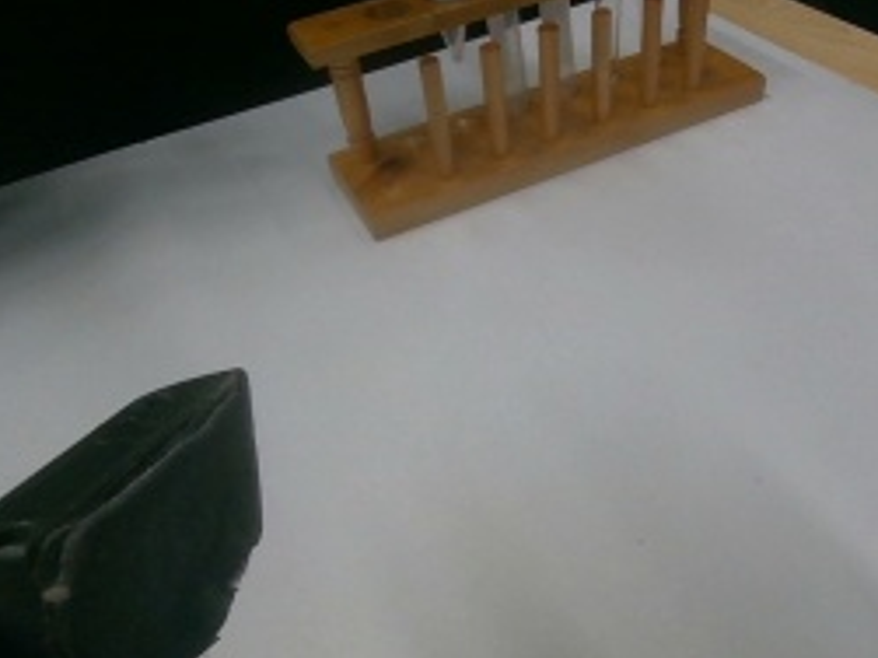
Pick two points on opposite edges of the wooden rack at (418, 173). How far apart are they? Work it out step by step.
Physical span ≈ 20.7 cm
Edges: (348, 126), (708, 12)
Span in the image = √((708 − 348)² + (126 − 12)²) = 378 px
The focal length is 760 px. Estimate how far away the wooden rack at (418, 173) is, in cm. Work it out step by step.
Depth = focal length × physical span ÷ span in the image = 760 × 20.7 ÷ 378 = 41.6 cm
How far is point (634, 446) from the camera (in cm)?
27.4
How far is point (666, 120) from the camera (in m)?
0.412
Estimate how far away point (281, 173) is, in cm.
42.1
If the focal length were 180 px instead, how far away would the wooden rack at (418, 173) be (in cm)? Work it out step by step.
Depth = focal length × physical span ÷ span in the image = 180 × 20.7 ÷ 378 = 9.9 cm
